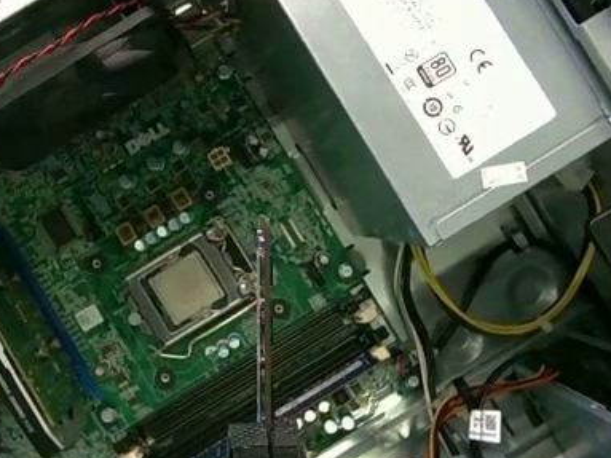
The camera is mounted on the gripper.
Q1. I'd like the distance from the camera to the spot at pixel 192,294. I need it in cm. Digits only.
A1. 34.8

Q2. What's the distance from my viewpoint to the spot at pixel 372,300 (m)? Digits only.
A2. 0.364

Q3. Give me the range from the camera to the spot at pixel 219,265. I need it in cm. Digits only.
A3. 35.2

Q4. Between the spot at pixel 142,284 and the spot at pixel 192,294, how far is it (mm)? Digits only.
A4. 28

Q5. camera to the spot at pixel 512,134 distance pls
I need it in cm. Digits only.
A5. 22.5

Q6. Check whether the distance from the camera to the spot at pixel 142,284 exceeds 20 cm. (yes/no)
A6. yes

